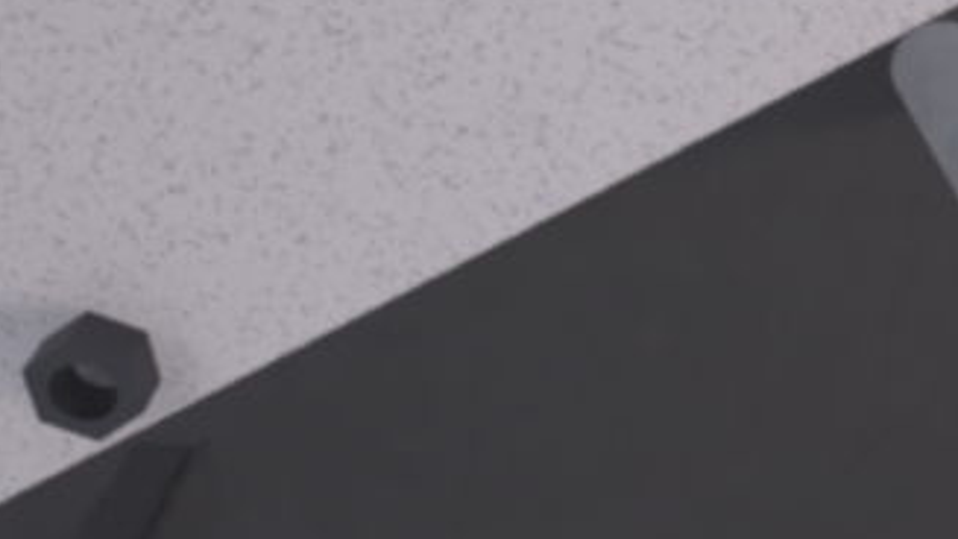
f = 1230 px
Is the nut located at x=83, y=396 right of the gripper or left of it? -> Left.
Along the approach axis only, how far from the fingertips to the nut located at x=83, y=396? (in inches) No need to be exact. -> Approx. 8 inches.
